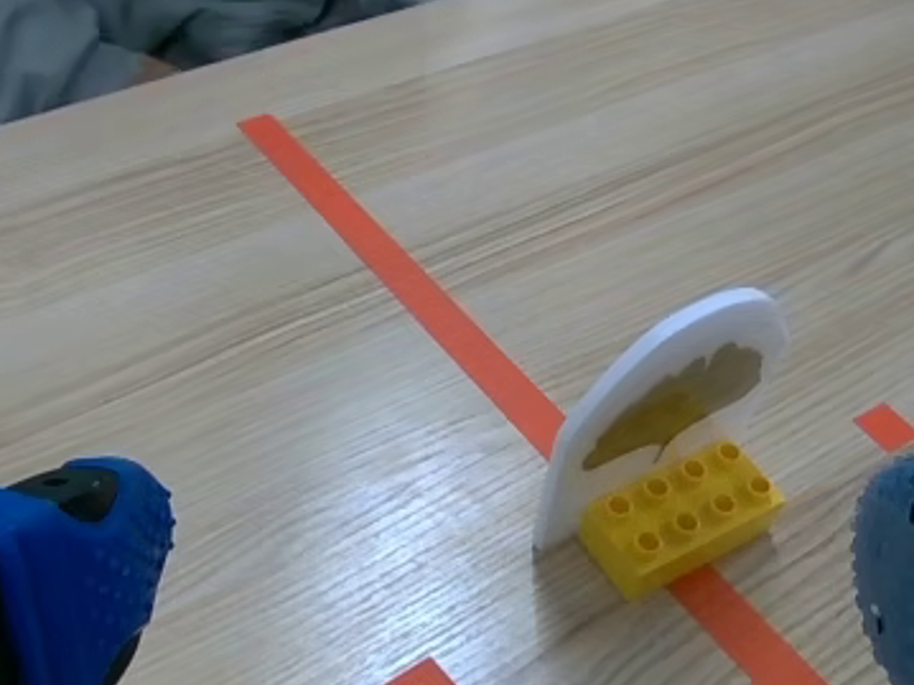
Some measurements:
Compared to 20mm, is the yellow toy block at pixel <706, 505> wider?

Yes

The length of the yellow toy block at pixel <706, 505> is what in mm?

Estimated 65mm.

